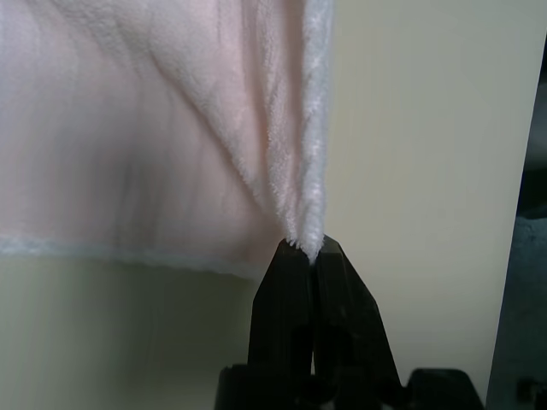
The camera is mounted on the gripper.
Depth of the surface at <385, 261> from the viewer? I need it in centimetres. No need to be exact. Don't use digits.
seventeen centimetres
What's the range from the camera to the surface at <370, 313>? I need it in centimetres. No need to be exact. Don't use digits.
eight centimetres
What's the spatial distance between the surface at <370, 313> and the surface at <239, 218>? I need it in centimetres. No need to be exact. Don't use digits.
seven centimetres
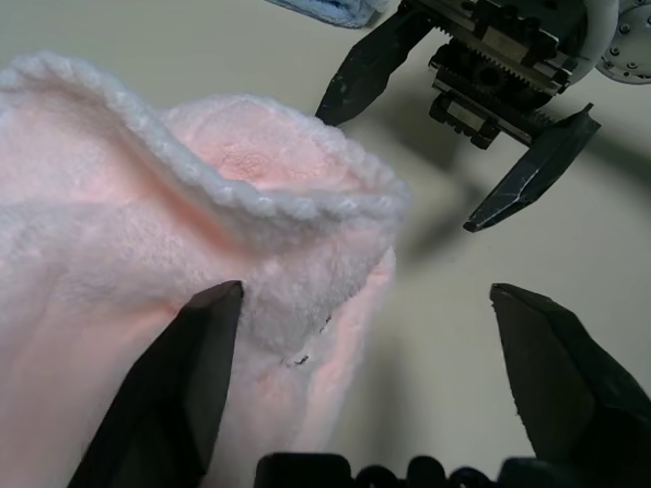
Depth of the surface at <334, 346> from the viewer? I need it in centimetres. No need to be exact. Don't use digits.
seventeen centimetres
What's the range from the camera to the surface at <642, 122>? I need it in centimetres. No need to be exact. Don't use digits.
thirty-four centimetres
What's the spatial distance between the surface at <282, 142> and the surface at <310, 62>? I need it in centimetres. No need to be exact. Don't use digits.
sixteen centimetres
